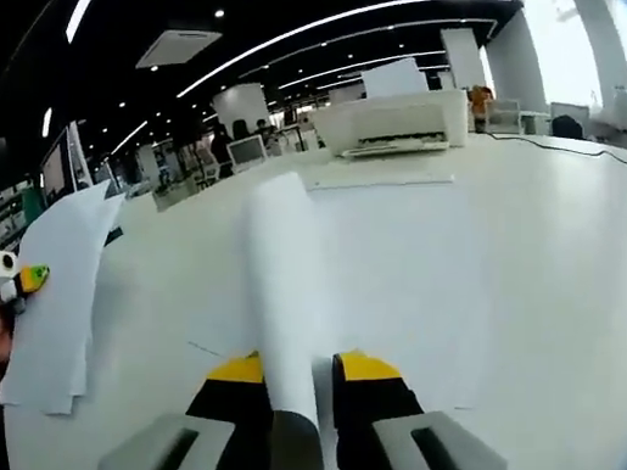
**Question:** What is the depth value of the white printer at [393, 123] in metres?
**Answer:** I'd estimate 0.613 m.

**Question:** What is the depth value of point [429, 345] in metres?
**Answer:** I'd estimate 0.118 m.

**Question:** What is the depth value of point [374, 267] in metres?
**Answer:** I'd estimate 0.197 m.

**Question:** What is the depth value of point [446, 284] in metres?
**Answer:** I'd estimate 0.156 m.

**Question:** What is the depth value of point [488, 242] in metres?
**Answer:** I'd estimate 0.181 m.

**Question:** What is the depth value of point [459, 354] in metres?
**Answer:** I'd estimate 0.105 m.

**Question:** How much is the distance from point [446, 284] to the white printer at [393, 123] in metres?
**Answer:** Roughly 0.576 m.

